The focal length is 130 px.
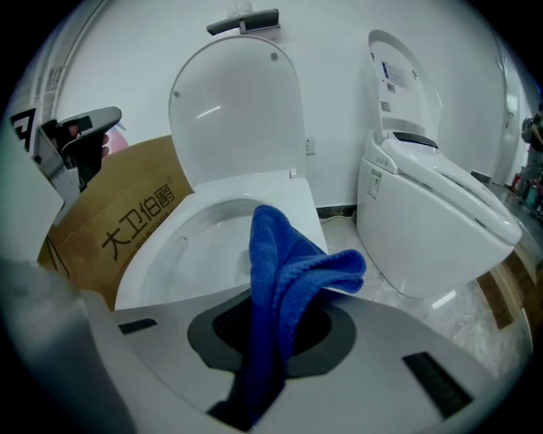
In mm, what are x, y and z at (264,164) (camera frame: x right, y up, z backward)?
(-28, 142, -321)

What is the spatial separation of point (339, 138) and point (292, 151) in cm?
42.2

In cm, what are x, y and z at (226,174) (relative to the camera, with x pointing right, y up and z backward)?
(-13.8, 12.8, -34.3)

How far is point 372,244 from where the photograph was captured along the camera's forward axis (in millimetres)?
470

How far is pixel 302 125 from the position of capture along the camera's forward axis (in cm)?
25.3

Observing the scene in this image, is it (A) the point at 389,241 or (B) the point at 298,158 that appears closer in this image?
(B) the point at 298,158

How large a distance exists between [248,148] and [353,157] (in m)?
0.562

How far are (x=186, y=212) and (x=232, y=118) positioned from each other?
268mm

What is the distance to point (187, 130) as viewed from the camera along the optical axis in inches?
10.82

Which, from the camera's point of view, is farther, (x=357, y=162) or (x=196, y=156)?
(x=357, y=162)

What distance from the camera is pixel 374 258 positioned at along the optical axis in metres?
0.466

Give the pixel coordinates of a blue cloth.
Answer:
(284, 263)

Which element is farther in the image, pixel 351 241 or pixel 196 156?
pixel 351 241

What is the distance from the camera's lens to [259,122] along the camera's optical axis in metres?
0.264

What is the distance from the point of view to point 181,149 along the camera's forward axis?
301 millimetres

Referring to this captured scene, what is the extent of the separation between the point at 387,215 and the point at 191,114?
0.688 m

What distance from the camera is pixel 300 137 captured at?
270 mm

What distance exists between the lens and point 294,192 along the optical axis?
259mm
